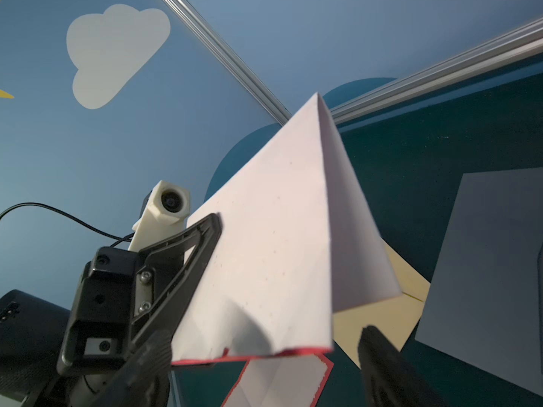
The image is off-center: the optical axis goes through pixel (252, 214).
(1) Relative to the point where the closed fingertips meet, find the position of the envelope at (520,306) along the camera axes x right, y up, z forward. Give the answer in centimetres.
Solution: (24.3, -3.9, 13.8)
